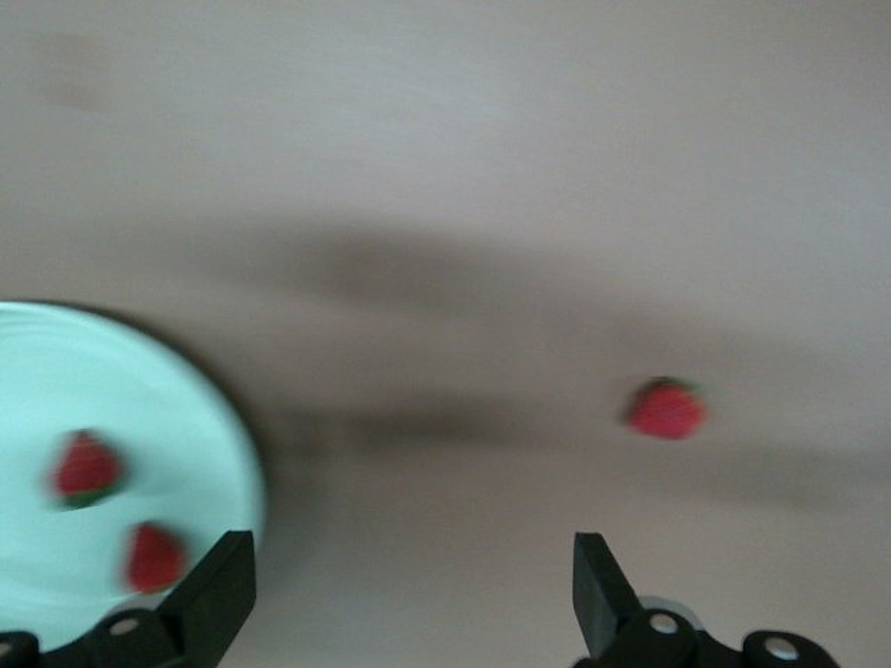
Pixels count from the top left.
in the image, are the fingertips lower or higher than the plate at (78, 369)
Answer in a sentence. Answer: The fingertips are lower in the image.
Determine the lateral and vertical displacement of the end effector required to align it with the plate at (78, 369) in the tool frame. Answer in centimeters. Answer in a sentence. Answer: In the tool frame, pointing the fingers straight at the plate at (78, 369) calls for a shift of 17.0 cm left and 4.0 cm up.
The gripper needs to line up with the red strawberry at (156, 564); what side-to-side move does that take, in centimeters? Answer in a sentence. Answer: In the left-right direction, the red strawberry at (156, 564) is displaced from the claw by 14.0 cm left.
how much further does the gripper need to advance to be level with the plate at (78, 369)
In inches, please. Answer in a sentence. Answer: Along the gripper's pointing direction, the plate at (78, 369) lies ahead of the fingertips by 3.9 in.
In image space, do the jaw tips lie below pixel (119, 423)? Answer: Yes.
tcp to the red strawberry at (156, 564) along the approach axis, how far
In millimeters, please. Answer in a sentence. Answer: The remaining forward travel before the fingers are even with the red strawberry at (156, 564) is 104 mm.
